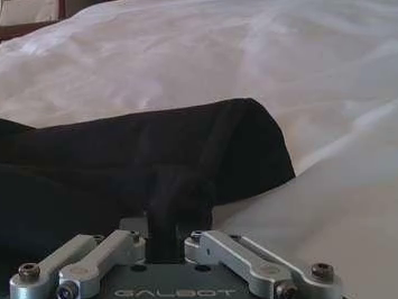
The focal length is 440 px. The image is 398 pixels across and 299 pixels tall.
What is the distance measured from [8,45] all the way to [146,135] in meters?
0.919

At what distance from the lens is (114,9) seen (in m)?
1.375

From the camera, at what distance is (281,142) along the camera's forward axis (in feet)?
0.939

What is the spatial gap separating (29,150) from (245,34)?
514 millimetres

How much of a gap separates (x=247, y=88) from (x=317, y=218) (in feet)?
0.916

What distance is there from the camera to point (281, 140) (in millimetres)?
286

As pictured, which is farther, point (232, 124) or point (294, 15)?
point (294, 15)

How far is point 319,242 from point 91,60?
1.784 ft

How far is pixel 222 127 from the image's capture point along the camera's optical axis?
24.9 cm

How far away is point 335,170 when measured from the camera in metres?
0.299

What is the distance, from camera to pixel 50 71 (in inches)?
25.31

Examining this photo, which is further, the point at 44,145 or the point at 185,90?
the point at 185,90

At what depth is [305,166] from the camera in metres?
0.308

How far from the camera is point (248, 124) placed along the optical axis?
0.262 metres

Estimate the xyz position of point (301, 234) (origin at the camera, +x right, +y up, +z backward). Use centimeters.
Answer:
(5.4, -4.5, -24.9)

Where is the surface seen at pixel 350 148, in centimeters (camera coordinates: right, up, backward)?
(10.3, 0.1, -31.9)

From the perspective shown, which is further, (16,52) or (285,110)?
(16,52)

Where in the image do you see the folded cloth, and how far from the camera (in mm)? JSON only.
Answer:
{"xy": [10, 179], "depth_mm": 230}
